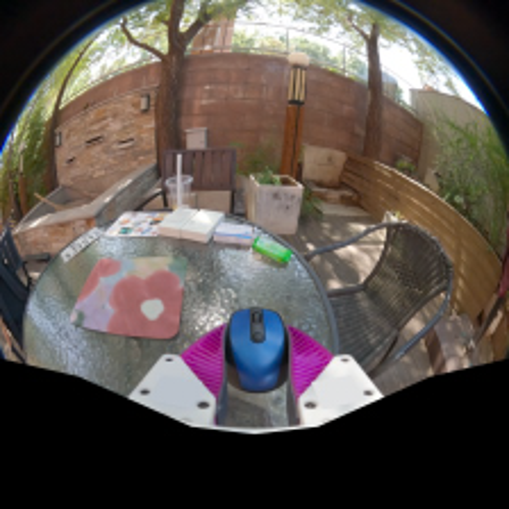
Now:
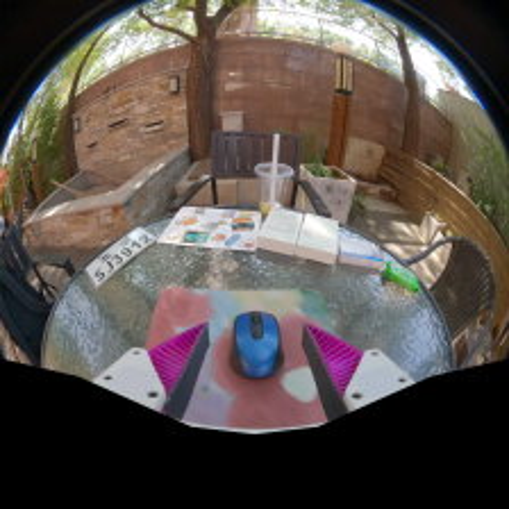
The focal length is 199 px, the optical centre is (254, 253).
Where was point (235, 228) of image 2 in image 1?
[151, 223]
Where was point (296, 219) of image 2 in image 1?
[189, 213]
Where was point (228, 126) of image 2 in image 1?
[192, 141]
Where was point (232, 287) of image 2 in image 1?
[134, 256]
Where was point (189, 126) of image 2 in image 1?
[157, 142]
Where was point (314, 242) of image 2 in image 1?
[194, 227]
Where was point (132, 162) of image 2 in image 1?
[106, 178]
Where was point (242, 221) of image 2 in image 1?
[157, 219]
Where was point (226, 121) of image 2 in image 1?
[190, 137]
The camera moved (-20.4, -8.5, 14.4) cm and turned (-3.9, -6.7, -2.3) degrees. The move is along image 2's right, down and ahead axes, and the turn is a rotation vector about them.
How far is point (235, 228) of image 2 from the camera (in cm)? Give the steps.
Match in image 1: (151, 223)
Lens distortion: too large to triangulate
Depth ~ 42.6 cm
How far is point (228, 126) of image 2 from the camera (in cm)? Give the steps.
Match in image 1: (192, 141)
Lens distortion: too large to triangulate
Depth ~ 248.4 cm
